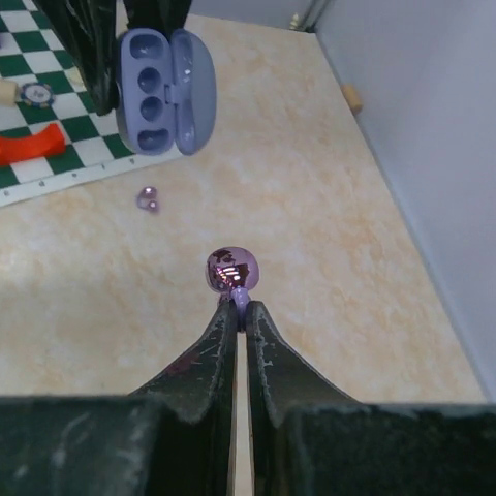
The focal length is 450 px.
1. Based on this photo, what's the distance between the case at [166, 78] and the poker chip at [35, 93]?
39.6 centimeters.
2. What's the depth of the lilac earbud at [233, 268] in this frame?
14.6 centimeters.
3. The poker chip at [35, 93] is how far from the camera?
54.1 centimeters.
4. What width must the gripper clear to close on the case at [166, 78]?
4.9 centimeters.
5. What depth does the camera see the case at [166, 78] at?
23.1 centimeters.
